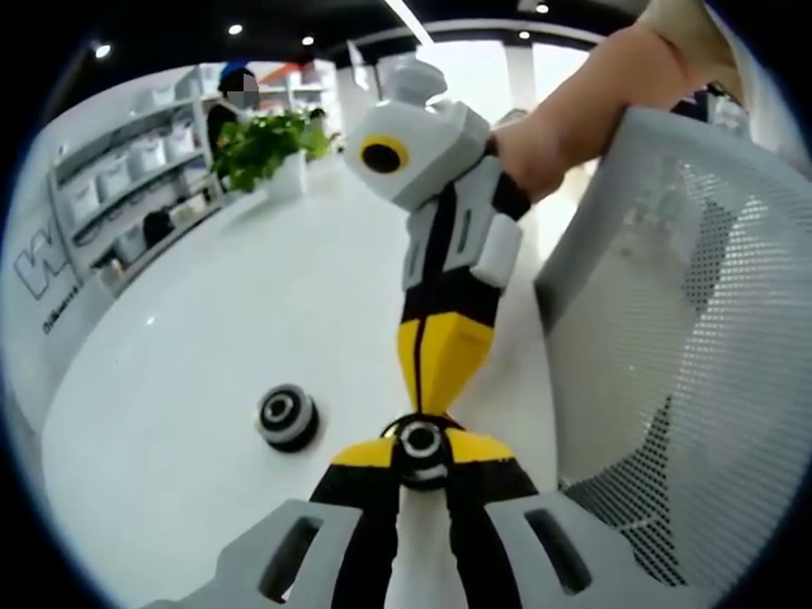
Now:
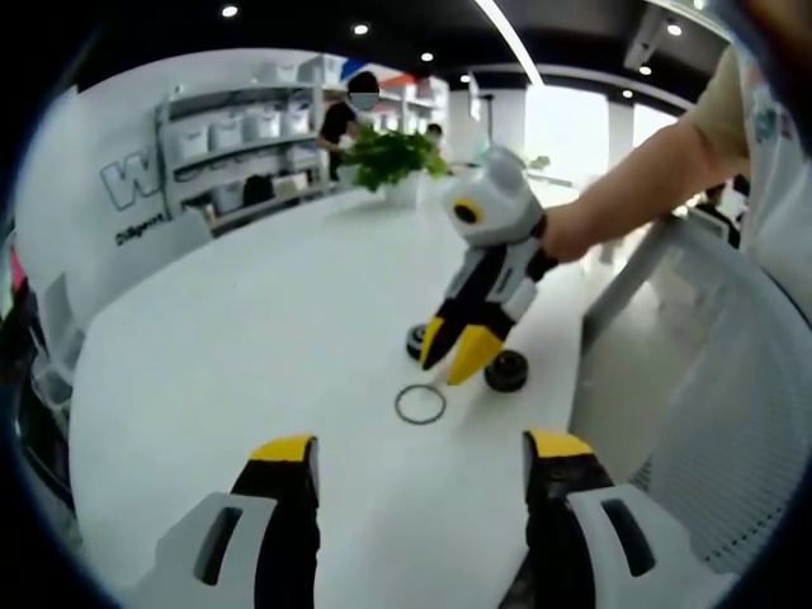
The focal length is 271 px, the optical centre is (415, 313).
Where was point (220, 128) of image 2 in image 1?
[106, 175]
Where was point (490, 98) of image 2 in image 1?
[375, 63]
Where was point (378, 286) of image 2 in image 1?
[239, 321]
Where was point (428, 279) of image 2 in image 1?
[299, 291]
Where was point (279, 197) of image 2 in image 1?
[180, 227]
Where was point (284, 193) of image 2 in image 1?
[184, 221]
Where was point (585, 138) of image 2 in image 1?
[484, 86]
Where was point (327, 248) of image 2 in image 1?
[200, 279]
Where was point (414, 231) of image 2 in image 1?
[293, 225]
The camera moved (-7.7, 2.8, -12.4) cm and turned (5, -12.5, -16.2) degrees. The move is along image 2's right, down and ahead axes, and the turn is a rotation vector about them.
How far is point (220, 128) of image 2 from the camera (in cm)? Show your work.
Same point in image 1: (106, 175)
Lens distortion: too large to triangulate
Estimated depth ≈ 124.2 cm
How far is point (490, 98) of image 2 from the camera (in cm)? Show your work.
Same point in image 1: (375, 63)
Lens distortion: too large to triangulate
Estimated depth ≈ 157.6 cm
